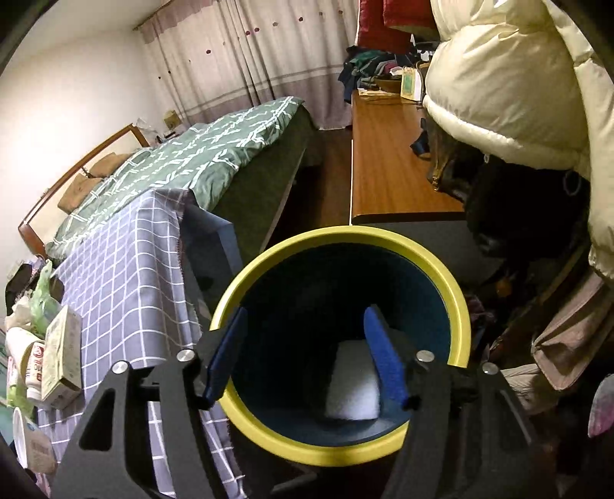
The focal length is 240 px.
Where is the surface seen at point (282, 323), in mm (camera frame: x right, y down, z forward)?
(-29, 94, 295)

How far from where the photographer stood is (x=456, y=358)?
137 millimetres

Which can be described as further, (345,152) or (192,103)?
(192,103)

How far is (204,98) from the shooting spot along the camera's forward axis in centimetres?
236.2

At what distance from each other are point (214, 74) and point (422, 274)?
315.3 centimetres

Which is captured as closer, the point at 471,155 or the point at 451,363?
the point at 451,363

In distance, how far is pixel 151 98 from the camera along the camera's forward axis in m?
2.253

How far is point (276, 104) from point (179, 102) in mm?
1897

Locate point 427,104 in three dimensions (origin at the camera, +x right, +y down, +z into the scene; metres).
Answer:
(0.170, -0.203, 0.248)

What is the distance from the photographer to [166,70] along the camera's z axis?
2032 millimetres

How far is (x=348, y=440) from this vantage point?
136mm

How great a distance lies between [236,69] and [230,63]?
0.130 m

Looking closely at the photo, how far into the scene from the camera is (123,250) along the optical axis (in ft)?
0.823

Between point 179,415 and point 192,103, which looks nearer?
point 179,415

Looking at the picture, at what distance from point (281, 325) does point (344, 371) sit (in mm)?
148

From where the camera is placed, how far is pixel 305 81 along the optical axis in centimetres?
211.5

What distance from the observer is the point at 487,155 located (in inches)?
7.10

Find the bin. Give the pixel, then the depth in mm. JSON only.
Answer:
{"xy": [456, 295], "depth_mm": 170}
